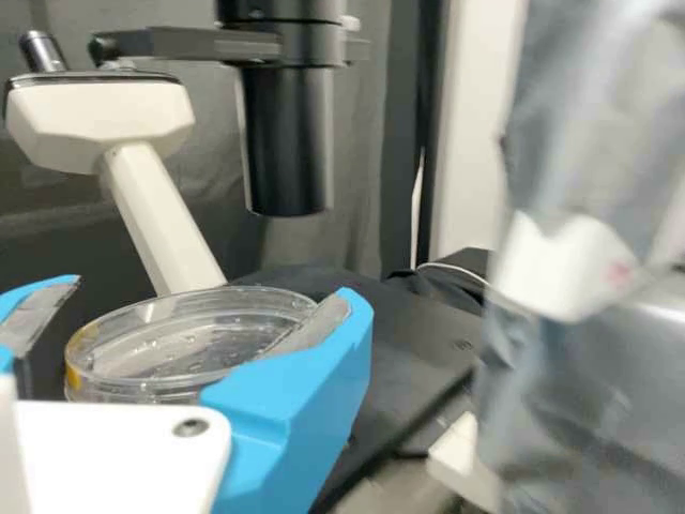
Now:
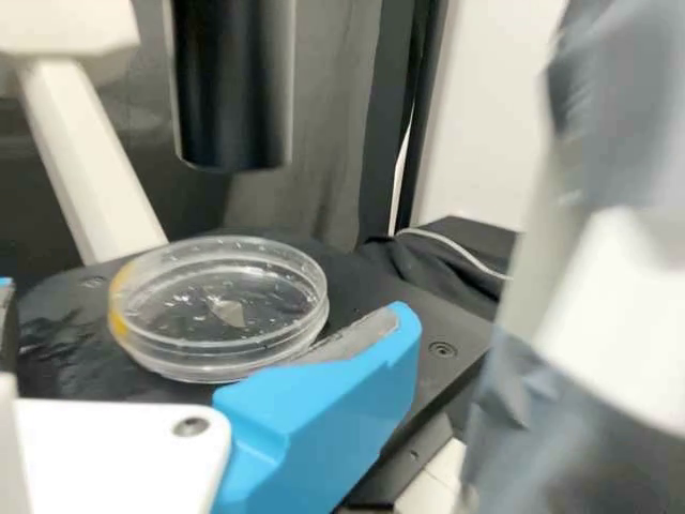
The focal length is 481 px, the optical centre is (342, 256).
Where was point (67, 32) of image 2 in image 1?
[141, 121]
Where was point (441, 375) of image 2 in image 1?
[458, 362]
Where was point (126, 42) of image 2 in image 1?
[184, 122]
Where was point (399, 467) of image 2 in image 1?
[431, 428]
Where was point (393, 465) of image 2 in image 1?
[425, 427]
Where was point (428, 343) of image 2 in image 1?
[447, 340]
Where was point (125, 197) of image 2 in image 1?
[192, 246]
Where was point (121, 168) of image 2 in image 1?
[188, 224]
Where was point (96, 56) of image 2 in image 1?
[162, 136]
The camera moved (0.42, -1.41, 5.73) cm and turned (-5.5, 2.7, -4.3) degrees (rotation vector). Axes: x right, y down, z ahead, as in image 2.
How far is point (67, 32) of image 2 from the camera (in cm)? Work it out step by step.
Same point in image 1: (141, 121)
Lens distortion: small
Without the rotation = (141, 121) rotated by (5.5, -2.7, 4.3) degrees = (119, 50)
Shift in x = 119 − 67 = 52 px
Pixels from centre = 119 − 342 = -223 px
Depth = (focal length × move right − pixels from centre × move ahead) / shift = (481 × 0.42 − (-223) × 5.73) / 52 = (202.02 − (-1277.79)) / 52 = 1479.81 / 52 = 28.5 cm
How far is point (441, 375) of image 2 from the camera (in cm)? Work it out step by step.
Same point in image 1: (458, 362)
Lens distortion: small
Without the rotation = (458, 362) rotated by (5.5, -2.7, 4.3) degrees = (426, 321)
Shift in y = 321 − 375 = -54 px
Pixels from centre = 321 − 256 = 65 px
Depth = (focal length × move down − pixels from centre × move ahead) / shift = (481 × (-1.41) − 65 × 5.73) / (-54) = (-678.21 − 372.45) / (-54) = -1050.66 / (-54) = 19.5 cm
